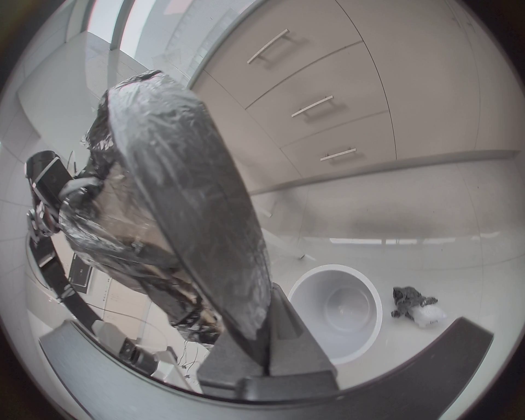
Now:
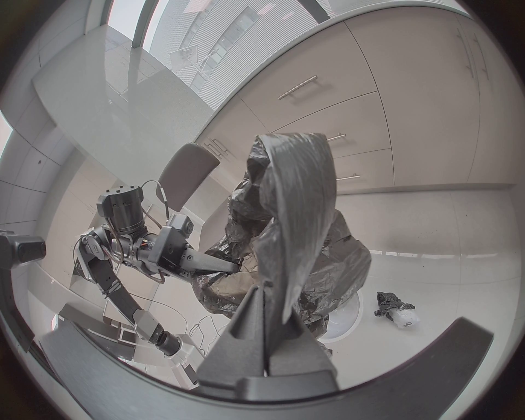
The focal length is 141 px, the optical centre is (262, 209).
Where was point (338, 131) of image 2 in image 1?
[324, 95]
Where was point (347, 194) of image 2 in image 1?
[342, 177]
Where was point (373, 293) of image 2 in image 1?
[389, 290]
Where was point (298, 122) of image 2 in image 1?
[275, 90]
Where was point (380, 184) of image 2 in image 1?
[380, 159]
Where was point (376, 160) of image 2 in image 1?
[374, 127]
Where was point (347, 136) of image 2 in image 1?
[335, 100]
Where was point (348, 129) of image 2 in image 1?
[335, 90]
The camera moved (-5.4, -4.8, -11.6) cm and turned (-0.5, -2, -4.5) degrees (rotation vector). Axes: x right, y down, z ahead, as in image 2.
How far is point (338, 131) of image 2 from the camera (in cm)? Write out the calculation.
In image 1: (324, 95)
Lens distortion: too large to triangulate
Estimated depth ≈ 44.5 cm
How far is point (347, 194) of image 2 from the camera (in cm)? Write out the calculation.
In image 1: (342, 177)
Lens distortion: too large to triangulate
Estimated depth ≈ 79.2 cm
